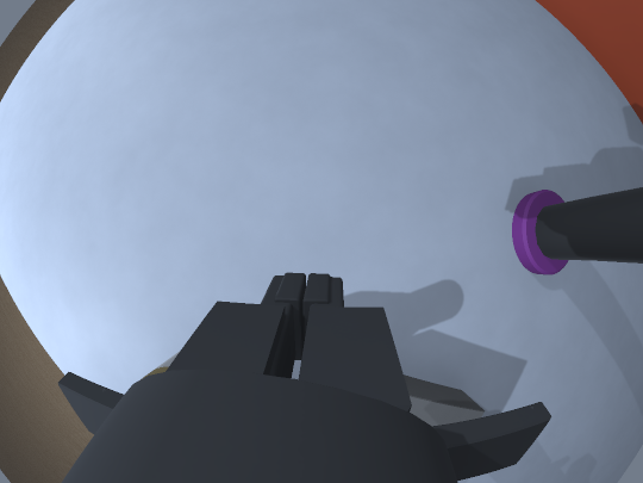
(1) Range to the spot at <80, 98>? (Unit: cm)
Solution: It's about 23.6 cm away.
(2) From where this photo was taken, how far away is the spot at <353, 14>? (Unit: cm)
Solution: It's about 24.7 cm away.
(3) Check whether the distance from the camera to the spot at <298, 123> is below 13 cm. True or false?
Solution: false
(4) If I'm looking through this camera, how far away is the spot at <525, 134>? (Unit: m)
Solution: Depth: 0.246 m.
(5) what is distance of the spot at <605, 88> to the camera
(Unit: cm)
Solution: It's roughly 25.8 cm from the lens.
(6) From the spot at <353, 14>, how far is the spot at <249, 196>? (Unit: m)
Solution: 0.240 m or so.
